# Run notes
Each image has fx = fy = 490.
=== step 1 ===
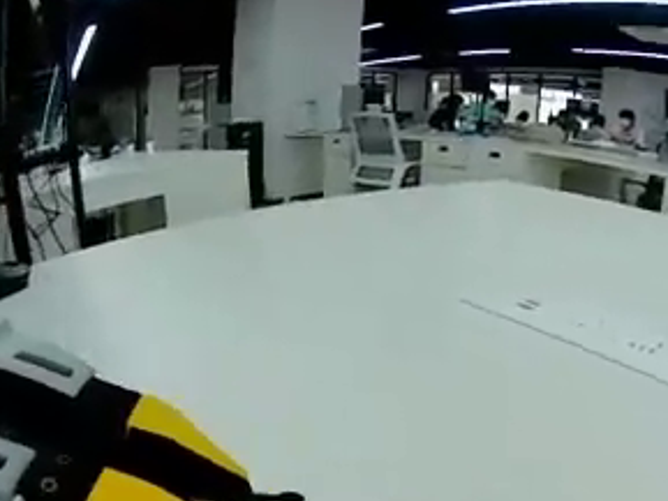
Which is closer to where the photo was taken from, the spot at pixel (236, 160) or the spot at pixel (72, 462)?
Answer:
the spot at pixel (72, 462)
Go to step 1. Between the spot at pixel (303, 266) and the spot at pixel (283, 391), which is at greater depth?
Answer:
the spot at pixel (303, 266)
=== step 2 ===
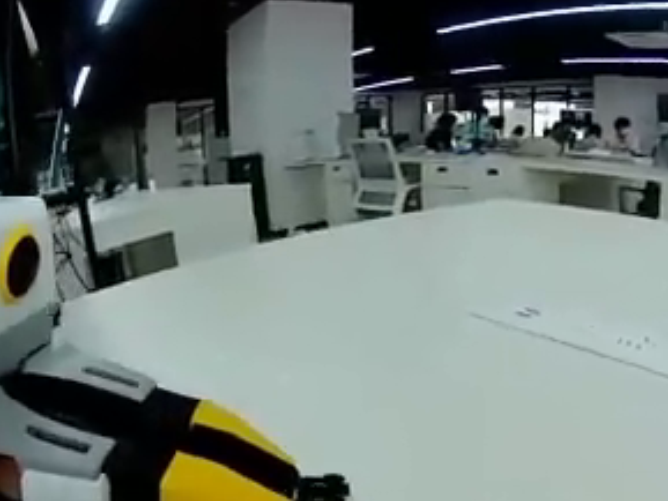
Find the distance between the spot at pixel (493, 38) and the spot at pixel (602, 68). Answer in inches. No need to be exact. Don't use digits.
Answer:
fifty-one inches
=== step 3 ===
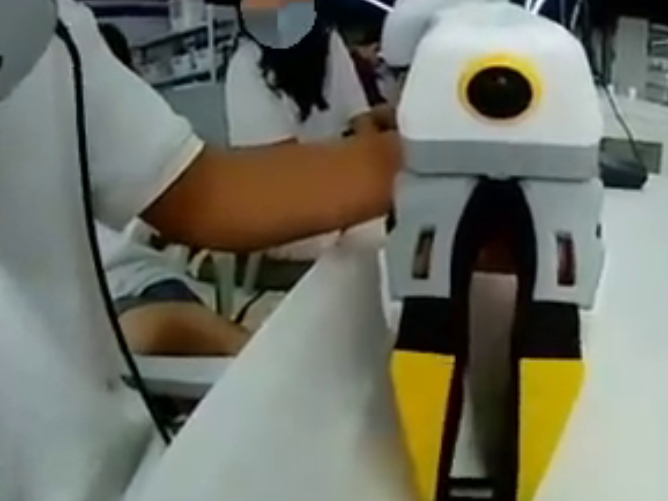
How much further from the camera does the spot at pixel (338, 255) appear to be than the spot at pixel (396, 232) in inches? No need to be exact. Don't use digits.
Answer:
six inches
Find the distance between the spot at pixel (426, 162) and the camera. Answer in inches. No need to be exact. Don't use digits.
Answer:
seven inches
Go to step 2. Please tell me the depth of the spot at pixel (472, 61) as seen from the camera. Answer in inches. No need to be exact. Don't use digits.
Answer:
two hundred seventeen inches
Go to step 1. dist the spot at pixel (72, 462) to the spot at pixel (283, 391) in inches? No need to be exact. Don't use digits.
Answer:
five inches
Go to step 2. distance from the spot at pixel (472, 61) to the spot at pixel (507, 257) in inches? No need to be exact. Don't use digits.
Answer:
two hundred twenty-four inches
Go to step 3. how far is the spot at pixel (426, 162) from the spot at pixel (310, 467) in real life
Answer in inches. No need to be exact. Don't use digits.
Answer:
five inches
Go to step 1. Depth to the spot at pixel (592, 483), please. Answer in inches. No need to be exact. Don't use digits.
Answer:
six inches
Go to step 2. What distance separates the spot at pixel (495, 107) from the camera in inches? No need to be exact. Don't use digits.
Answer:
two hundred fifteen inches
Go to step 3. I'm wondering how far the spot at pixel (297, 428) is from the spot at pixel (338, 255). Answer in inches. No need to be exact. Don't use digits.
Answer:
seven inches
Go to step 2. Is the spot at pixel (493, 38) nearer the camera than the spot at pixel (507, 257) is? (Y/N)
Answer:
N
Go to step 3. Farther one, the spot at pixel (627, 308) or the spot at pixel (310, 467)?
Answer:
the spot at pixel (627, 308)
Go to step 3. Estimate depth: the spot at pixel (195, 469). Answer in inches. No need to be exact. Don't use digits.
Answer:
six inches
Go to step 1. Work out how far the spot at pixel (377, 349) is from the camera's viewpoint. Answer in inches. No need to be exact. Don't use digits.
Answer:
eleven inches
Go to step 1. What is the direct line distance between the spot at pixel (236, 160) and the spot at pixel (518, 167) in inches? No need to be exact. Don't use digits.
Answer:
fifty-nine inches
